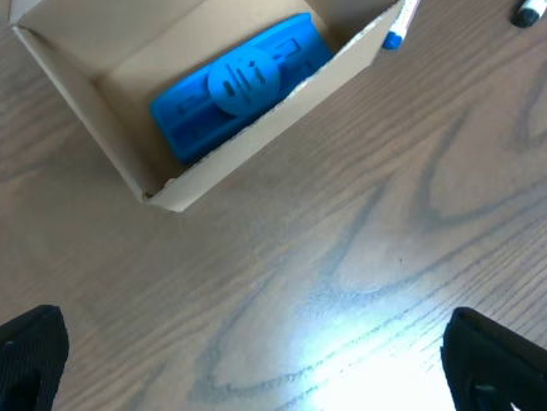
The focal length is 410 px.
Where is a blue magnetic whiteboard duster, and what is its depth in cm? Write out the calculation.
Location: (235, 89)
Edges: (166, 136), (318, 34)
Size in pixels = √((318 − 166)² + (136 − 34)²) = 183 px
Real size ≈ 14.1 cm
Distance = focal length × real size / size in pixels = 410 × 14.1 / 183 = 31.6 cm
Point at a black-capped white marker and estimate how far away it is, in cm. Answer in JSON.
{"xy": [532, 10], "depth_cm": 31.2}
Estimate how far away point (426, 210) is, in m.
0.311
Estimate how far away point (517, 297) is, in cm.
29.9
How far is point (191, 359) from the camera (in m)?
0.307
